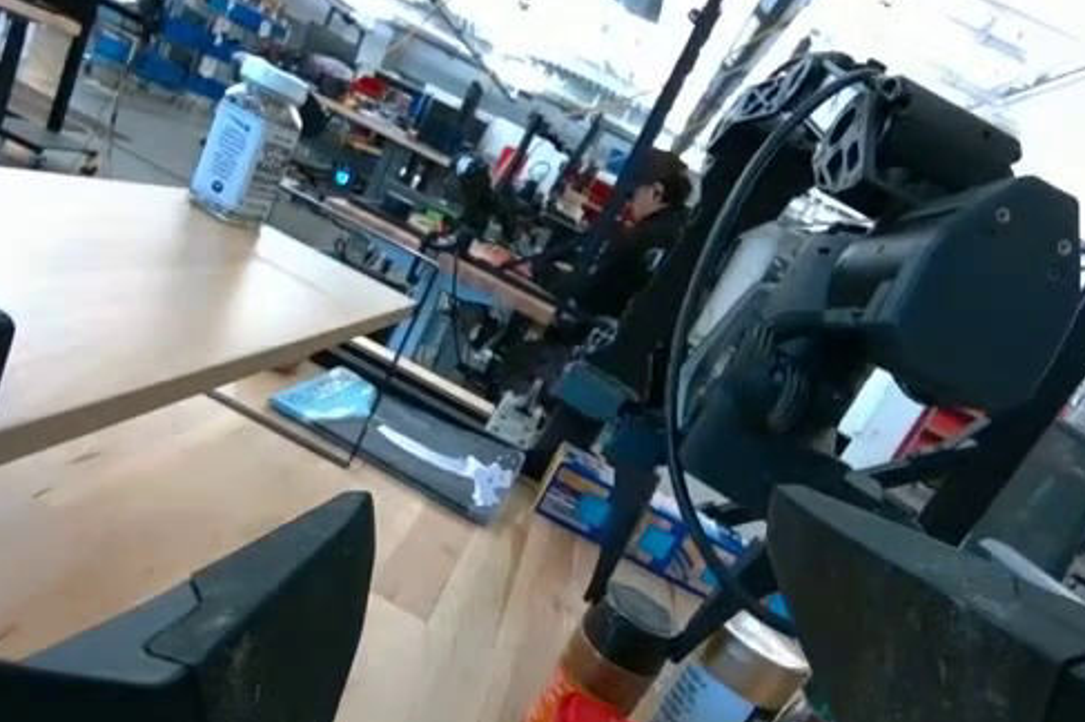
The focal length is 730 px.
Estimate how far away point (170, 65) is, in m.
4.35
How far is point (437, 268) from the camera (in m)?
2.35
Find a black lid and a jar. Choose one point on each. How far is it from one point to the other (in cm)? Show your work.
Black lid: at (629, 625), depth ≈ 33.3 cm
Jar: at (252, 137), depth ≈ 48.3 cm
Difference in the image plane ≈ 35.9 cm
Depth difference = 48.3 - 33.3 = 15.0 cm
Total distance = √(difference in the image plane² + depth difference²) = √(35.9² + 15.0²) = 38.9 cm
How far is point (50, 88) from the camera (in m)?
3.81
